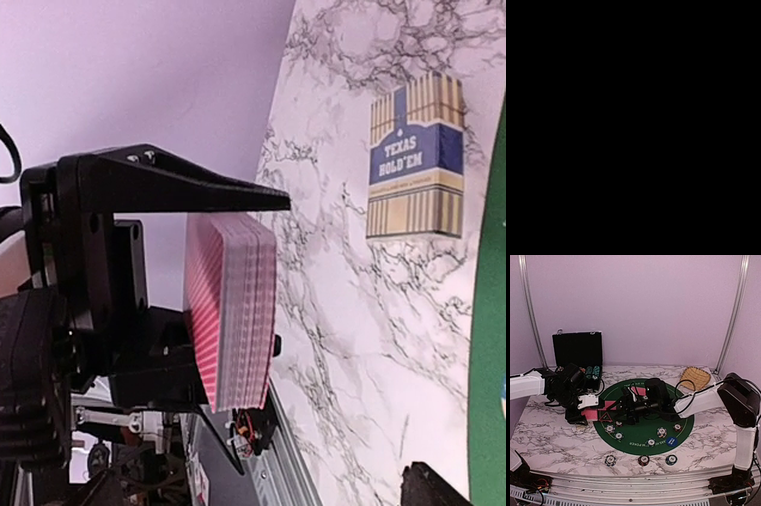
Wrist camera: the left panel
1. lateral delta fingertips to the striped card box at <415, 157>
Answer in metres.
0.083 m to the right
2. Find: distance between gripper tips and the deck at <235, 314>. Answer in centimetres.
approx. 5.4 cm
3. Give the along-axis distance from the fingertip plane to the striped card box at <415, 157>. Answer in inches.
approx. 5.9 in
